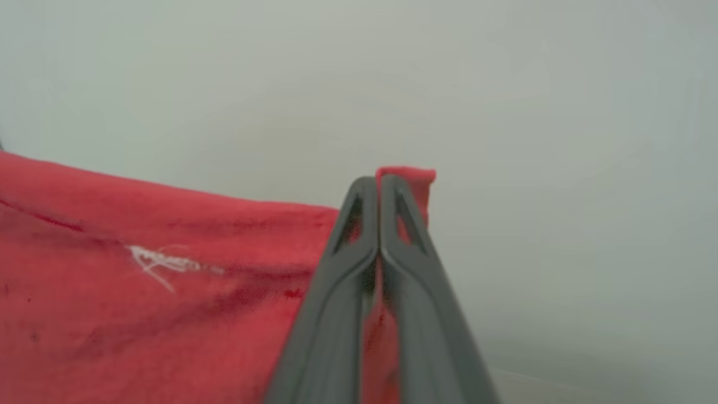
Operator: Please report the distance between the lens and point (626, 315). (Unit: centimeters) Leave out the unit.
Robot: 60.3
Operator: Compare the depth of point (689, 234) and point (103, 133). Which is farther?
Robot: point (103, 133)
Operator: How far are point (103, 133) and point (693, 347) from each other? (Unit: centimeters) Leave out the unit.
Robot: 105.6
